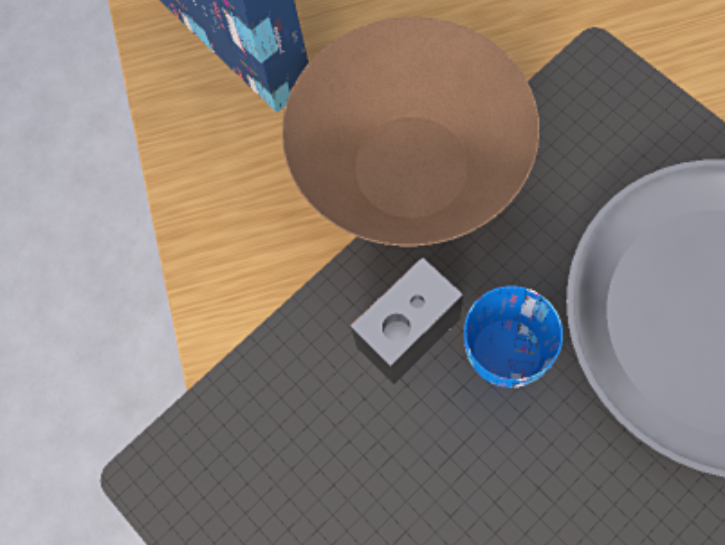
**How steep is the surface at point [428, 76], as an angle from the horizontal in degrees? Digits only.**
52

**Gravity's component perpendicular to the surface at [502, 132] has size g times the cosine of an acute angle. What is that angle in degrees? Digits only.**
53

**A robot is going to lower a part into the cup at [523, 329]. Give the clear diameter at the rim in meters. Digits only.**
0.06

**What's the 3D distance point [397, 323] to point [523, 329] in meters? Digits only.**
0.09

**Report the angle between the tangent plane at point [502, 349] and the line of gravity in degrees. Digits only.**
90

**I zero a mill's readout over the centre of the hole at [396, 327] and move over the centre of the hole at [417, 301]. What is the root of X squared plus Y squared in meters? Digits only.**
0.02

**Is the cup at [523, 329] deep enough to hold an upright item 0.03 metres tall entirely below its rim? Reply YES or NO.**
YES

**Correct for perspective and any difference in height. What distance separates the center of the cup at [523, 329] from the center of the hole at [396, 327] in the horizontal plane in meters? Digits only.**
0.07

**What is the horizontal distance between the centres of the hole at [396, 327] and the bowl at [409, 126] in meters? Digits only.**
0.14

